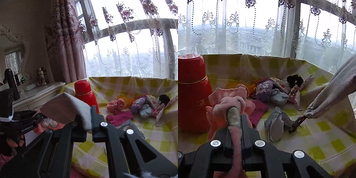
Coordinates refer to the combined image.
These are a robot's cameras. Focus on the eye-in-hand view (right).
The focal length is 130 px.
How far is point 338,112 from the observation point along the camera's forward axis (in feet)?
1.597

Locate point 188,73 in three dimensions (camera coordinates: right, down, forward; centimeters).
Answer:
(-19.6, -4.0, 27.6)

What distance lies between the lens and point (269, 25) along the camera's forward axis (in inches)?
26.13

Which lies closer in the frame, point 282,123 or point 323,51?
point 282,123

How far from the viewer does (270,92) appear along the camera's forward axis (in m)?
0.548

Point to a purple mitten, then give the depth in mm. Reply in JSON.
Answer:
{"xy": [263, 89], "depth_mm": 550}

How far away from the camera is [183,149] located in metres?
0.267

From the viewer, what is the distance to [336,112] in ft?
1.613

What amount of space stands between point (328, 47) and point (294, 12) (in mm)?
362

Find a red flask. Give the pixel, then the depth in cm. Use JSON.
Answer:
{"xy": [191, 92], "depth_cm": 28.9}

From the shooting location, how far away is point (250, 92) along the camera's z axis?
587 millimetres

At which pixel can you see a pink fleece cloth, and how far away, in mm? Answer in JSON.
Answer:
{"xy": [227, 106], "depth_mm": 117}

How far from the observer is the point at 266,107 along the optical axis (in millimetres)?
515

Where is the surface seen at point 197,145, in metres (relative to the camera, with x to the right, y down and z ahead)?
(-0.184, 0.165, 0.295)

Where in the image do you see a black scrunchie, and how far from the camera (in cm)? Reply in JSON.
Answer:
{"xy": [294, 80], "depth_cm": 63.0}

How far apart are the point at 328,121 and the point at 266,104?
293 mm

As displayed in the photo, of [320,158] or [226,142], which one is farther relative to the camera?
[320,158]

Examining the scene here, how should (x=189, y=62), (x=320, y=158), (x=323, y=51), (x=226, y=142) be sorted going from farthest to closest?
(x=323, y=51), (x=320, y=158), (x=189, y=62), (x=226, y=142)

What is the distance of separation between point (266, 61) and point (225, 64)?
22.4 centimetres

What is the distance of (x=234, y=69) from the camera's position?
0.628 meters

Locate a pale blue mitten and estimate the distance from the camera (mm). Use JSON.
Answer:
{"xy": [278, 97], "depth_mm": 539}

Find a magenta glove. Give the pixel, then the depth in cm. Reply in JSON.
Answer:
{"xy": [258, 112], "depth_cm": 48.1}

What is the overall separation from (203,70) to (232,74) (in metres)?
0.307
